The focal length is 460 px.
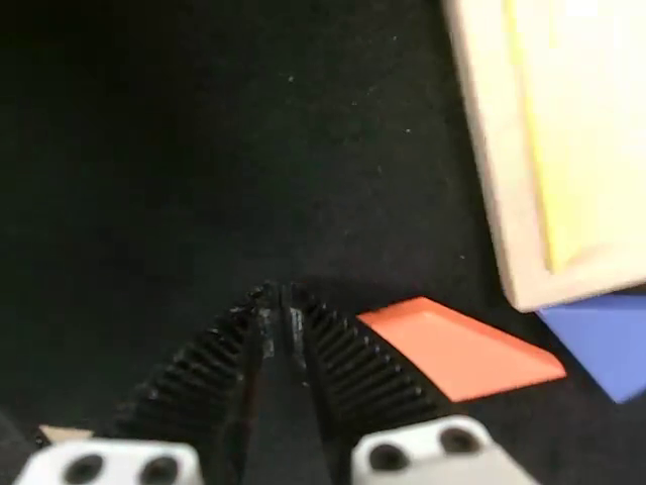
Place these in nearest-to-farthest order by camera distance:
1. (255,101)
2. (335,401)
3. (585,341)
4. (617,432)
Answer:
(335,401), (255,101), (585,341), (617,432)

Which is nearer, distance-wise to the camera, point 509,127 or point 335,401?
point 335,401

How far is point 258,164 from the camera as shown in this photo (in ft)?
0.385

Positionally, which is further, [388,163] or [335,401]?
[388,163]

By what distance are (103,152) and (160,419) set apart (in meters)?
0.068

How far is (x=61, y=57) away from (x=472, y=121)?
0.100 meters

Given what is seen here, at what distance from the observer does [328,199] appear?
0.399ft

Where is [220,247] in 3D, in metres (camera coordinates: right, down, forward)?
(-0.027, 0.003, 0.126)

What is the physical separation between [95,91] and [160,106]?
0.016 m

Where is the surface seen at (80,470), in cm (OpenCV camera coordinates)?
(-3.7, 3.7, 7.2)

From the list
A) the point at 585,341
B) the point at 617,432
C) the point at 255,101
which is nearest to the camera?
the point at 255,101

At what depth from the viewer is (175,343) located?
138 millimetres

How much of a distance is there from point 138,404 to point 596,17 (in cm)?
12.8

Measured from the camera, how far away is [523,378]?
14.0 centimetres

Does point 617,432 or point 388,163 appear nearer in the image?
point 388,163

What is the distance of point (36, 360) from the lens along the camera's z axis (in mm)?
140

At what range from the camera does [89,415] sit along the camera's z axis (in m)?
0.150

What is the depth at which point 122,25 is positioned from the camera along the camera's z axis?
105 mm

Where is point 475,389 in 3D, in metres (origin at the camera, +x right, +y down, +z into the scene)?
(0.049, 0.047, 0.141)

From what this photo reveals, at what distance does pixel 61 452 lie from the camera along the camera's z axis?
0.073 m

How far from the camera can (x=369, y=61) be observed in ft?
0.354

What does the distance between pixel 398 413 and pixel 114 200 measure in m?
0.087

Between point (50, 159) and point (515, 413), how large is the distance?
15.9 centimetres
